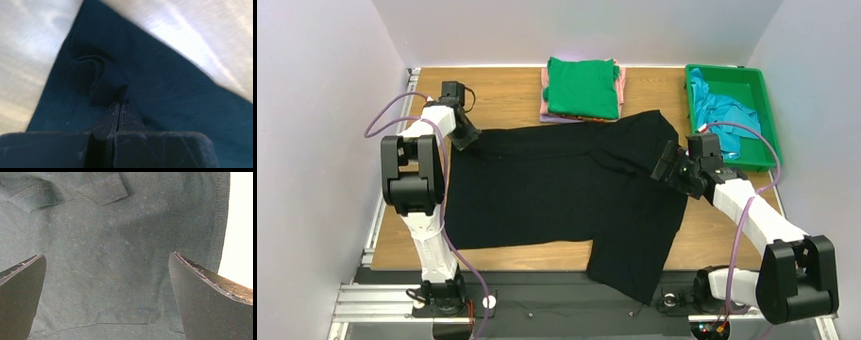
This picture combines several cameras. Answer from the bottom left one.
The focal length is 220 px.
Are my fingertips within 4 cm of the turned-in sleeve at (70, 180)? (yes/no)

No.

